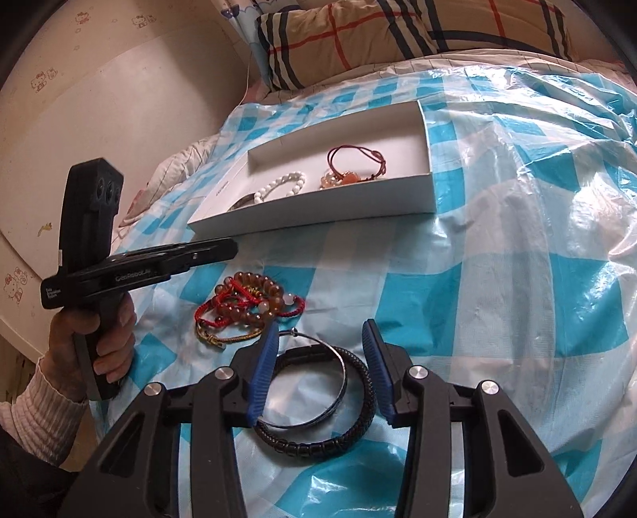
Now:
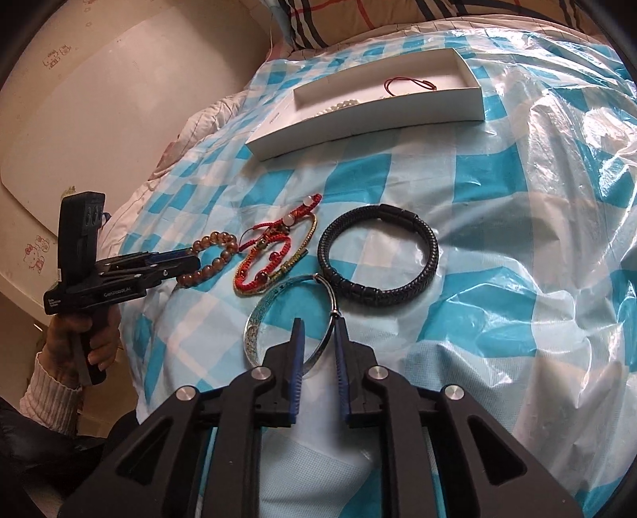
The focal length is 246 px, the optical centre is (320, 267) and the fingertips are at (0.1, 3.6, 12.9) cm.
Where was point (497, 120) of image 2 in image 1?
[452, 212]
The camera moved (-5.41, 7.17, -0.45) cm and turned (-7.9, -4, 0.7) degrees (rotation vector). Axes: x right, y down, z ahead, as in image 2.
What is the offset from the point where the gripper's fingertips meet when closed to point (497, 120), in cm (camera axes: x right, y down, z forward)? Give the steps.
Same point in image 1: (452, 212)
Lens distortion: too large to triangulate
Depth by eye: about 14.8 cm
Right of the camera: about 16.2 cm
Down from the camera: about -13.4 cm
From the fingertips = (right, down, depth) - fingertips = (16.2, -13.4, 14.8) - (0.1, 3.6, 12.9) = (16.1, -17.0, 1.9) cm
Between the fingers? no
